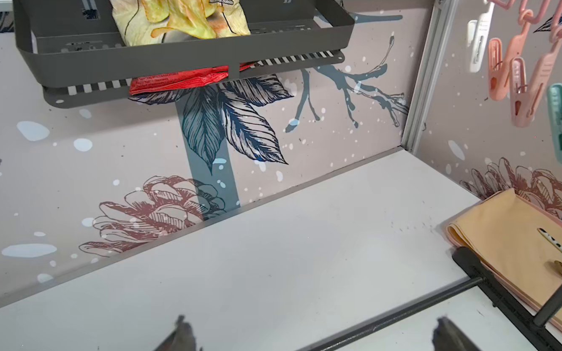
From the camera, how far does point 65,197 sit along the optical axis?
1.737 feet

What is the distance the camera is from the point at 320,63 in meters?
0.44

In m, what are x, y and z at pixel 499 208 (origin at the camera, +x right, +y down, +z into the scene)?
(0.513, 0.073, 0.614)

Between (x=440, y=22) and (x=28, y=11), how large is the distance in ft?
2.59

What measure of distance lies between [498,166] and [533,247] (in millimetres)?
213

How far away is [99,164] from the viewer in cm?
53.1

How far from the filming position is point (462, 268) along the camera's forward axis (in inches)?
20.29

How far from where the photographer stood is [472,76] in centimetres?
66.9

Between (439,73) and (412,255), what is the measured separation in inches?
19.57

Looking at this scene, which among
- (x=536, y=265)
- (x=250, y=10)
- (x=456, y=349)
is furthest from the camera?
(x=536, y=265)

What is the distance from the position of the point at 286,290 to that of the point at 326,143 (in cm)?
39.4

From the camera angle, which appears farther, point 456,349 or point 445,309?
point 445,309

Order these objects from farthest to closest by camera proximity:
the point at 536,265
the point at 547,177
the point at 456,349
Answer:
the point at 547,177 → the point at 536,265 → the point at 456,349

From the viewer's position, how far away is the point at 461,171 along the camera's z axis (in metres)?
0.77

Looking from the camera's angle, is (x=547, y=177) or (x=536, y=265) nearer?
(x=536, y=265)

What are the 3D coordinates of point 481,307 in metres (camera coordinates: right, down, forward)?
(0.346, 0.213, 0.458)

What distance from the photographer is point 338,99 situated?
0.72 metres

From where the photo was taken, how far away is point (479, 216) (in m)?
0.59

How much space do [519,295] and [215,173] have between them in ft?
2.05

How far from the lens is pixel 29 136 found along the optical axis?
0.47 metres

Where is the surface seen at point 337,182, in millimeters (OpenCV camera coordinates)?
(150, 17, 729)

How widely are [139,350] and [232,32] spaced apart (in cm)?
44.7
